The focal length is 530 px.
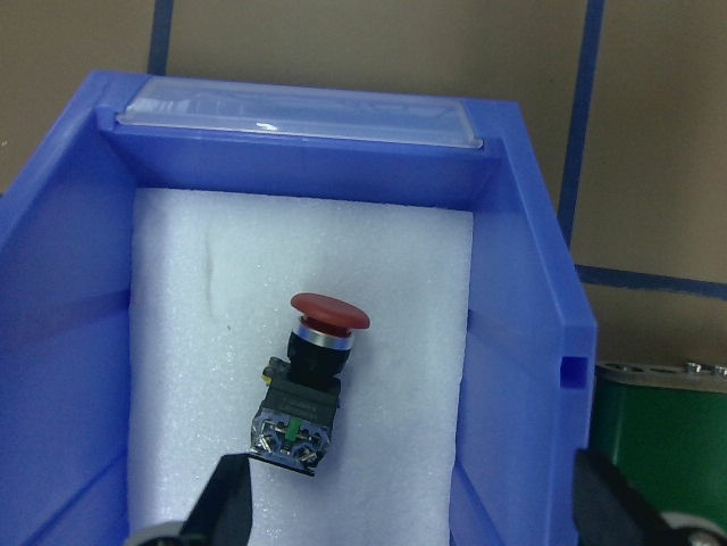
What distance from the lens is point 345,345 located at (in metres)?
0.24

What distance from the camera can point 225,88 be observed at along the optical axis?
0.24 m

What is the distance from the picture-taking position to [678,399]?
239 millimetres

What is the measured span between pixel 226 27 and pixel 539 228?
0.21 meters

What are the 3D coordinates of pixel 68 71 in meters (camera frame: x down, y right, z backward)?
(-0.111, -0.162, -0.285)

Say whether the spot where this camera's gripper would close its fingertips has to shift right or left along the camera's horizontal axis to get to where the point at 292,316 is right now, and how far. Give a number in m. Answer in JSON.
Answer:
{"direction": "left", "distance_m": 0.050}

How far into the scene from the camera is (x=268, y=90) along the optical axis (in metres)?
0.24

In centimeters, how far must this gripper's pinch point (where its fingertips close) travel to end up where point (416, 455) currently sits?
12.2

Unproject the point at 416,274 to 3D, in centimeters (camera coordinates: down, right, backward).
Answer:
(0.0, 2.6, -27.1)

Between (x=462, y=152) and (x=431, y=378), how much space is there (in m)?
0.12

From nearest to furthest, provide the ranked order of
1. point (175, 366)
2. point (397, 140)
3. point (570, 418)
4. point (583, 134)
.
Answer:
point (570, 418)
point (397, 140)
point (175, 366)
point (583, 134)

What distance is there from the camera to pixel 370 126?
0.760 ft

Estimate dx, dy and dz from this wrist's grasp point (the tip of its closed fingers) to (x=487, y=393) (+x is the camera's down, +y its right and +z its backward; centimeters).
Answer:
(-0.5, 4.1, -7.4)

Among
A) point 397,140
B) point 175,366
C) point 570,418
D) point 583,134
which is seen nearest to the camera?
point 570,418

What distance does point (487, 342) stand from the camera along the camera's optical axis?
0.24 meters

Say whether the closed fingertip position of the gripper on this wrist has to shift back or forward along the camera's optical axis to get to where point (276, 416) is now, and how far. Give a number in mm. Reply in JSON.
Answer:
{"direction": "forward", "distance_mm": 82}

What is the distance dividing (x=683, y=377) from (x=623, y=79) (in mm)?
170

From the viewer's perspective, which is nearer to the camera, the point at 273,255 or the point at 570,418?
the point at 570,418

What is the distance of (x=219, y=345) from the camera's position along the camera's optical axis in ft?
0.88

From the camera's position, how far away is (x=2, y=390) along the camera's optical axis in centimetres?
17.4

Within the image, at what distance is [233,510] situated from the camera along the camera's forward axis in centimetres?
12.7

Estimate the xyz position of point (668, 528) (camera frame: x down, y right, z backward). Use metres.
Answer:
(0.053, 0.063, -0.109)

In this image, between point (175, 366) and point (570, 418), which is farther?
point (175, 366)

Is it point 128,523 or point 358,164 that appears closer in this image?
point 358,164

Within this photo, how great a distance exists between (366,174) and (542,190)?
0.266ft

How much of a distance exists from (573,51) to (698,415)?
0.20m

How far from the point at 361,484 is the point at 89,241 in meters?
0.18
